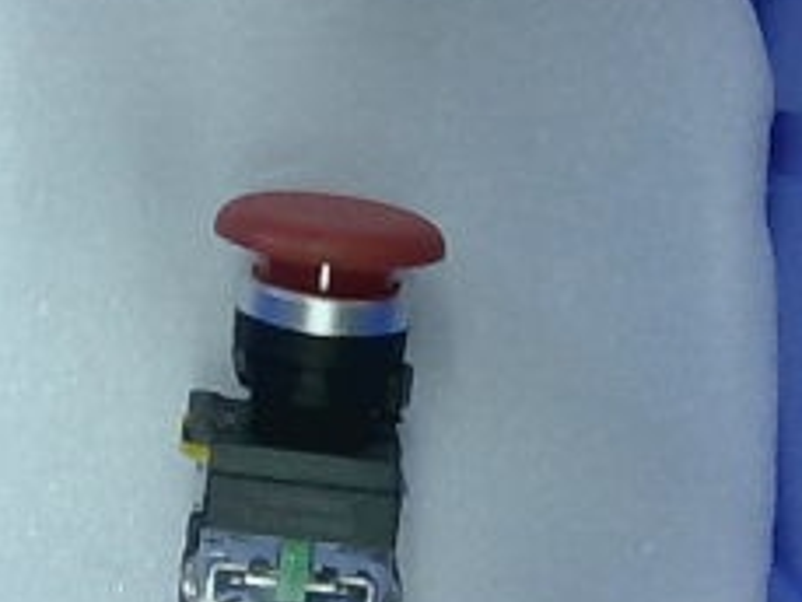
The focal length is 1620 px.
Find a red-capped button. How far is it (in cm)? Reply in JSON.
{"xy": [316, 239], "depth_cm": 26.4}
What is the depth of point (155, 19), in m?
0.283
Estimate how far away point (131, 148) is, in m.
0.286
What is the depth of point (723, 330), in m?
0.290
